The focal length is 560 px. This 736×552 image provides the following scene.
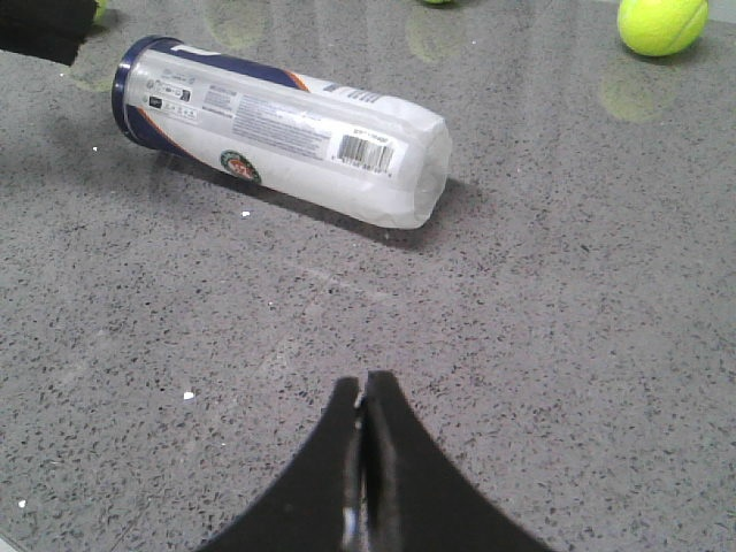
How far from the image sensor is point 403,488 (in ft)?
0.24

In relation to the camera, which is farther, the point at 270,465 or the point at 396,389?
the point at 270,465

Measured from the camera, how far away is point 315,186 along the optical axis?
33.9 cm

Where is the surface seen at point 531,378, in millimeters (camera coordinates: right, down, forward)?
(81, 56, 276)

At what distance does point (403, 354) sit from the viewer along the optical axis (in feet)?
0.95

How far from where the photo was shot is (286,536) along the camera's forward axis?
6.3cm

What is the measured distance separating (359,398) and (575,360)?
0.21m

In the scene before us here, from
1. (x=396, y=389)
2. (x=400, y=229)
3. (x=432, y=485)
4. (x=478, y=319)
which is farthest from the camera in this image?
(x=400, y=229)

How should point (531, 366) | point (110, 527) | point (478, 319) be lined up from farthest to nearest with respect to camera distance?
point (478, 319) → point (531, 366) → point (110, 527)

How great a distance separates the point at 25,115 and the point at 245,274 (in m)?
0.27

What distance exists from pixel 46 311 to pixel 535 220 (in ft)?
0.95

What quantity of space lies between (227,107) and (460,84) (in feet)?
0.69

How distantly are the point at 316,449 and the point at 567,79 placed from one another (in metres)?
0.46

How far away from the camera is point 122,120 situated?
384 millimetres

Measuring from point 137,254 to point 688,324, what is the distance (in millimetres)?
312

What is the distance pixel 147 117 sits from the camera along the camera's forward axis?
0.37m

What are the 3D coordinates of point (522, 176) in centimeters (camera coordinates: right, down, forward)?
(10.7, -5.8, 38.5)

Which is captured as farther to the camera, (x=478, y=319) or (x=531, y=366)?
(x=478, y=319)

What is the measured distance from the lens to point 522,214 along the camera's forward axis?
0.36m

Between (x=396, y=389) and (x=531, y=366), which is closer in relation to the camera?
(x=396, y=389)

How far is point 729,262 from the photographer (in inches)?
12.76

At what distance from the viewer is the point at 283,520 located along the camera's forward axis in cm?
6.7

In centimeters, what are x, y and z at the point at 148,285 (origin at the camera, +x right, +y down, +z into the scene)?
(-12.4, 1.3, 32.7)
